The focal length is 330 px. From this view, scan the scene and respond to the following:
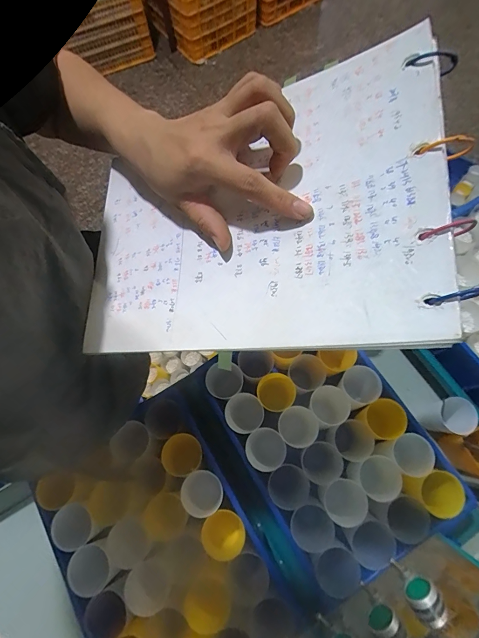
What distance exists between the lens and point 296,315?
0.218 metres

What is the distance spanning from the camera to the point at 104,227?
1.090 ft

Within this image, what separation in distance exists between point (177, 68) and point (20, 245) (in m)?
1.915

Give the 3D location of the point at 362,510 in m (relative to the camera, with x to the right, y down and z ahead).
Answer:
(0.187, 0.291, 0.507)

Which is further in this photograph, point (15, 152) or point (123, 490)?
point (123, 490)

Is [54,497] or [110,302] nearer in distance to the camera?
[110,302]

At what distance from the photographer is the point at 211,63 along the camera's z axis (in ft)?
5.427

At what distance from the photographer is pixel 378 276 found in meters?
0.195

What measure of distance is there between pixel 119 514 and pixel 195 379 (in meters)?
0.232

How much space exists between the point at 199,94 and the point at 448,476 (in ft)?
6.102

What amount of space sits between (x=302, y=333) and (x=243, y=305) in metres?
0.049

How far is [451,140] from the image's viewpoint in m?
0.181

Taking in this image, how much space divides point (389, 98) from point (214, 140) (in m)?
0.113

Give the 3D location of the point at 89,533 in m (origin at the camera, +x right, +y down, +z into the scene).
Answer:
(-0.221, 0.315, 0.491)

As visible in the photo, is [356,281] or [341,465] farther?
[341,465]

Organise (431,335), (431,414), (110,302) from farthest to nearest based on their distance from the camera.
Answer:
(431,414) > (110,302) > (431,335)

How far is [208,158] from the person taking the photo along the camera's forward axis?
22.7cm

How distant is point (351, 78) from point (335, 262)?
0.430 feet

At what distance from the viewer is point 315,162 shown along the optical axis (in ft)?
0.754

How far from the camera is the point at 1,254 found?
0.703 ft

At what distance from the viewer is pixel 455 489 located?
1.642 feet

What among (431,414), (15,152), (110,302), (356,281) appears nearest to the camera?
(356,281)

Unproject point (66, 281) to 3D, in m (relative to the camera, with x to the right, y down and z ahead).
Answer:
(-0.143, -0.031, 0.277)
